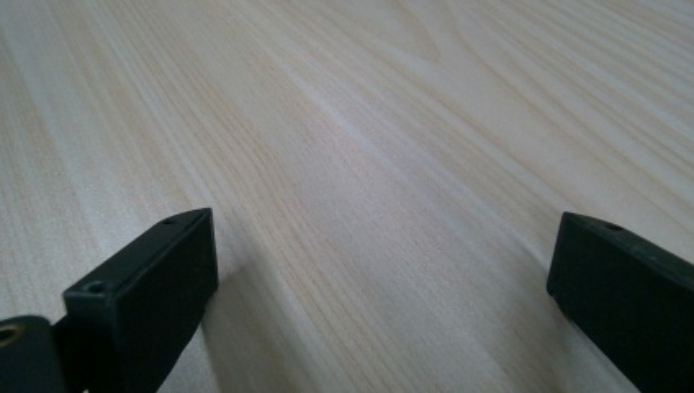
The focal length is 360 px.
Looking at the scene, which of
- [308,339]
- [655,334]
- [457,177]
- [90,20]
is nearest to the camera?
[655,334]

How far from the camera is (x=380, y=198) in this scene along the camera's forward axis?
0.11 meters

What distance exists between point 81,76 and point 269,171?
0.09 metres

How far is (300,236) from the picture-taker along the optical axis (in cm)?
10.5

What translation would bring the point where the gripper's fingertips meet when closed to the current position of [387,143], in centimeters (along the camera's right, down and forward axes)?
(0.5, -2.4, 0.7)

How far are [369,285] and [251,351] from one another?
0.04m

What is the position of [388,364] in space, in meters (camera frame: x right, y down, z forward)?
(0.011, 0.042, 0.089)

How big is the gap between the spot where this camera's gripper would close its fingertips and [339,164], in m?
0.02

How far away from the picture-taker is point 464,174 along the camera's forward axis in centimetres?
11.4

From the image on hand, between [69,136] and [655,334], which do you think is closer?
[655,334]

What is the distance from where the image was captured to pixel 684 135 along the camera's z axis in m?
0.12

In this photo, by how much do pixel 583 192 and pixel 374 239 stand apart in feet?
0.22

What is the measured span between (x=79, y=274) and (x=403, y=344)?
0.300ft

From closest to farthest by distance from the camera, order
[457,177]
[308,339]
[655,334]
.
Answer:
[655,334] < [308,339] < [457,177]

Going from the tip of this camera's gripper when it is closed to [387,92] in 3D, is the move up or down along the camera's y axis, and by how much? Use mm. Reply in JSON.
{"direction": "up", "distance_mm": 45}

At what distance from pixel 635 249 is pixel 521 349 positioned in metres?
0.04

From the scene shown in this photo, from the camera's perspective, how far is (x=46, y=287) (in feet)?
0.32

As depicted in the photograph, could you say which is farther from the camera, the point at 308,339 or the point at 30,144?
the point at 30,144

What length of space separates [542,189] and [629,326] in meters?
0.05

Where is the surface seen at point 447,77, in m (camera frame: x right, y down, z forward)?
(0.038, -0.045, 0.134)

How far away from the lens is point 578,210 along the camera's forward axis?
0.355 ft

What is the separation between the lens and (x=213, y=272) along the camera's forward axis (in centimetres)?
9.1

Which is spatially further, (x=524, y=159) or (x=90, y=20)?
(x=90, y=20)

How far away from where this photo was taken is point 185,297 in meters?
0.07

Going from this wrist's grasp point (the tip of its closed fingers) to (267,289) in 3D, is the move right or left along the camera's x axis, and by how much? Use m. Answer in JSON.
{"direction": "left", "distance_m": 0.030}

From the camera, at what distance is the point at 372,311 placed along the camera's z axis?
0.10m

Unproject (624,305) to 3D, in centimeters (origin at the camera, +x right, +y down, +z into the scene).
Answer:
(5.3, 2.1, 6.7)
